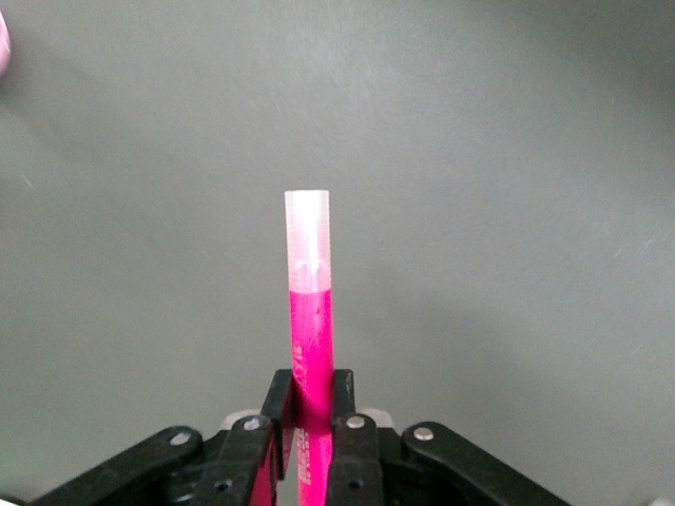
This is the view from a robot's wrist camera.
* **range to the point at (x=534, y=146):** 351 mm
* **direct distance the point at (x=105, y=433)–the magenta-pink marker seen at (x=308, y=317):** 474 mm
* **lens-to-point at (x=613, y=210) distance:** 350 mm
* **camera depth of the magenta-pink marker seen at (x=308, y=317):** 142 mm
* **range the point at (x=55, y=460) to the point at (x=534, y=146):** 645 mm
